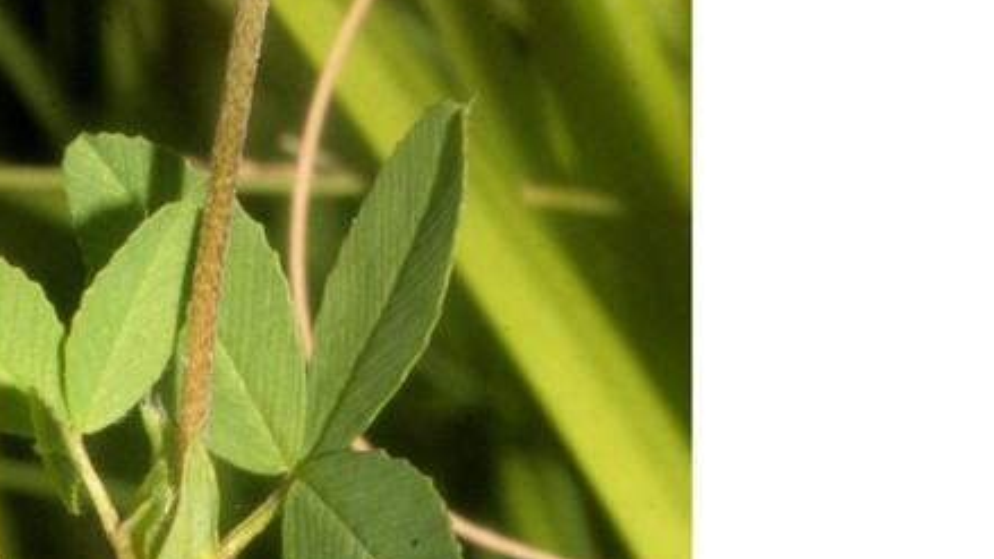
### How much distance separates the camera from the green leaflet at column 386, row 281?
I'd estimate 0.149 m.

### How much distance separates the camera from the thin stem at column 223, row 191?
I'd estimate 0.145 m.

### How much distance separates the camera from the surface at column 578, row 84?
I'd estimate 0.155 m.

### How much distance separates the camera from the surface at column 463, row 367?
I'd estimate 0.155 m.

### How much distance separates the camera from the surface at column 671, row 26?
I'd estimate 0.154 m.

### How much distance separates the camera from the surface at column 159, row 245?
I'd estimate 0.150 m.

